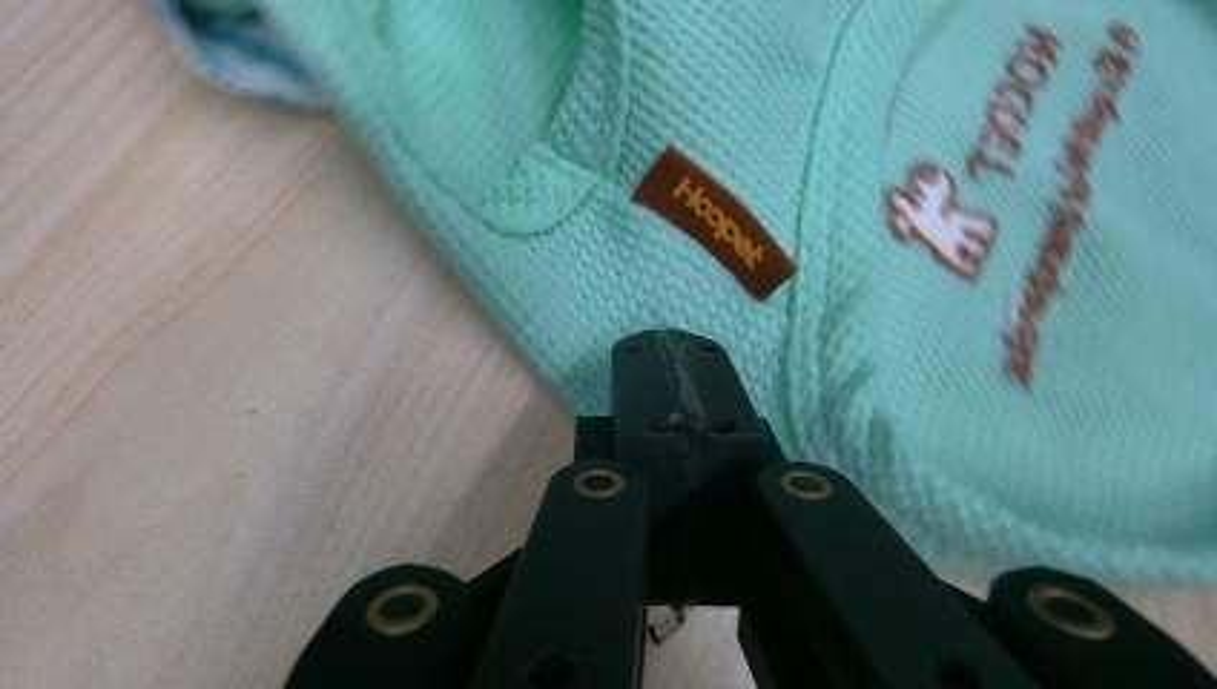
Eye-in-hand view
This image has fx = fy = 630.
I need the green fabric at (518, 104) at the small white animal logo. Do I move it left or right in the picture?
right

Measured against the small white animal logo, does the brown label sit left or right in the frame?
left

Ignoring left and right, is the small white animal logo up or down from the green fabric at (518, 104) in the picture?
down

